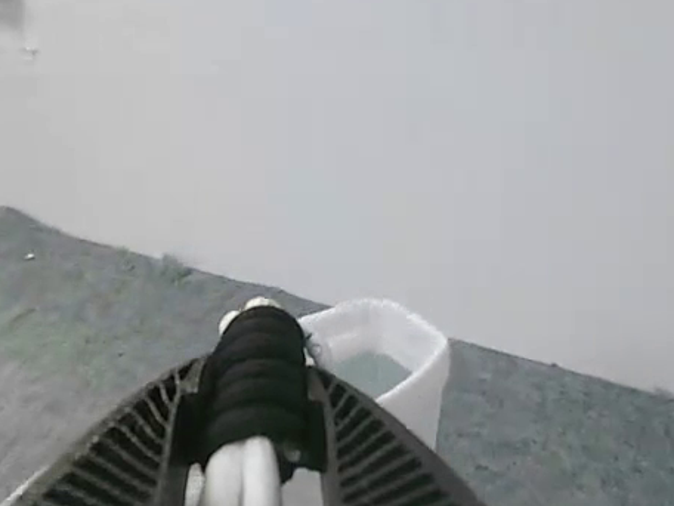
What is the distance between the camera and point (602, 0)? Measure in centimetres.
40.1 centimetres
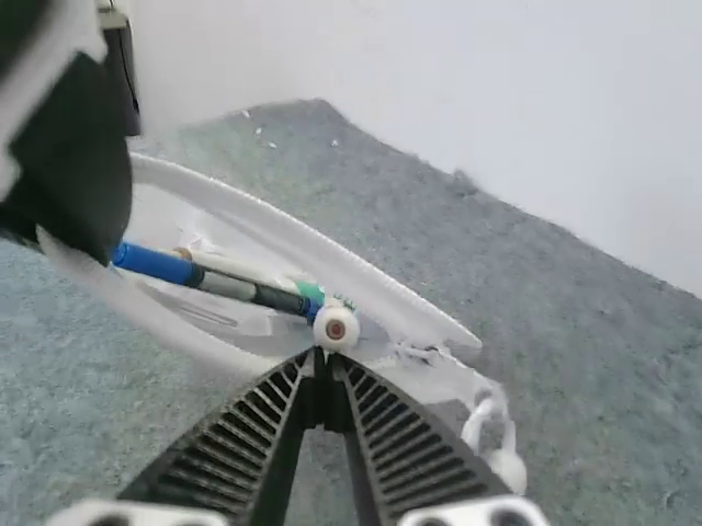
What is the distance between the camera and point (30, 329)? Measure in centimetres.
31.1 centimetres
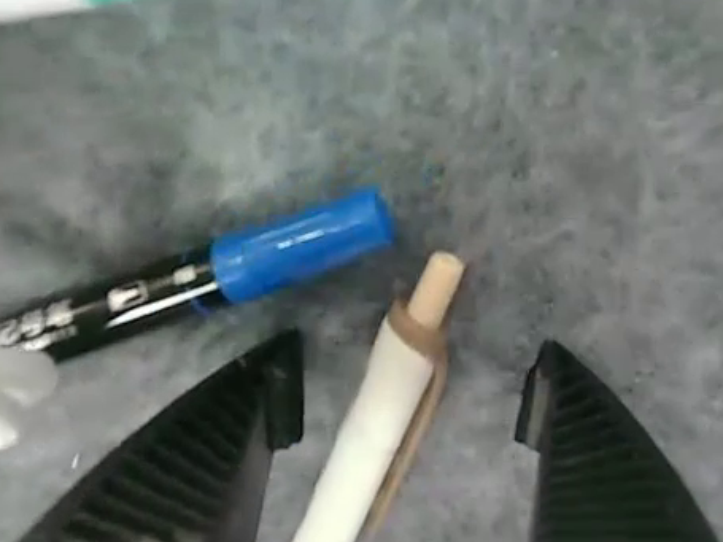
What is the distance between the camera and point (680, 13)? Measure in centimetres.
10.2 centimetres
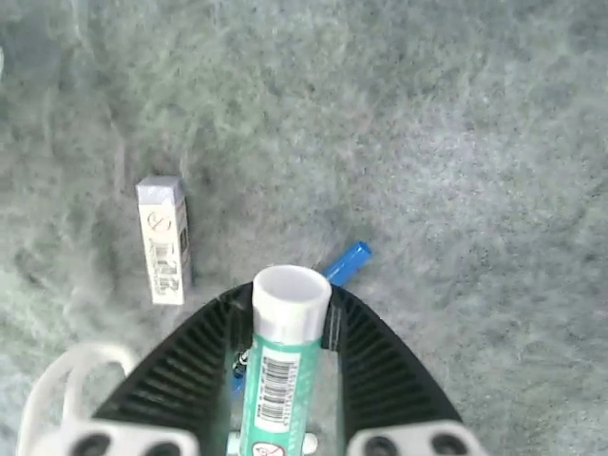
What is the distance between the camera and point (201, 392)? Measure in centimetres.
8.8 centimetres
